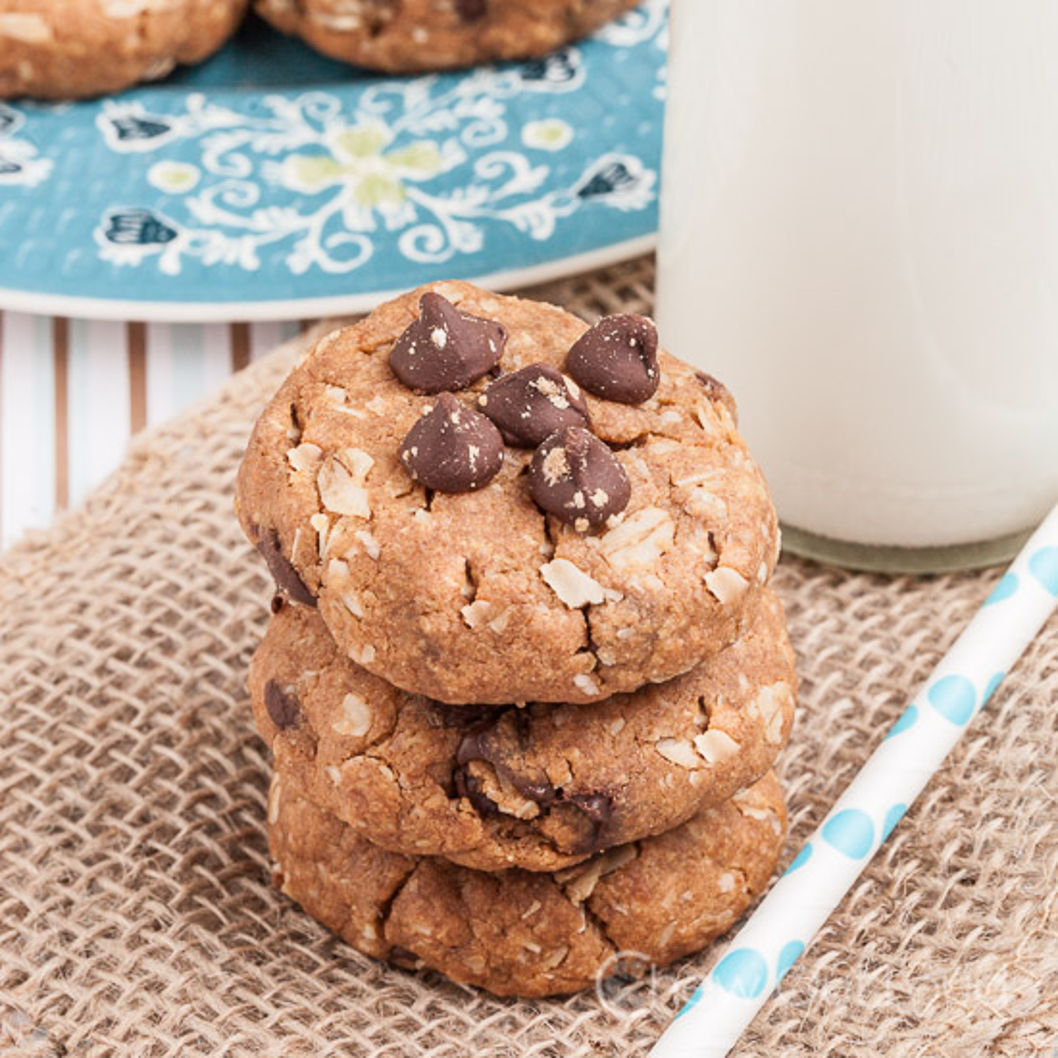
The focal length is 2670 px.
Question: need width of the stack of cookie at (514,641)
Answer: That'd be about 0.050 m.

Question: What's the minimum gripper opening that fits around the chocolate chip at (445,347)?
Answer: Around 0.011 m, I'd say.

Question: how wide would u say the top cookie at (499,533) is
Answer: That'd be about 0.049 m.

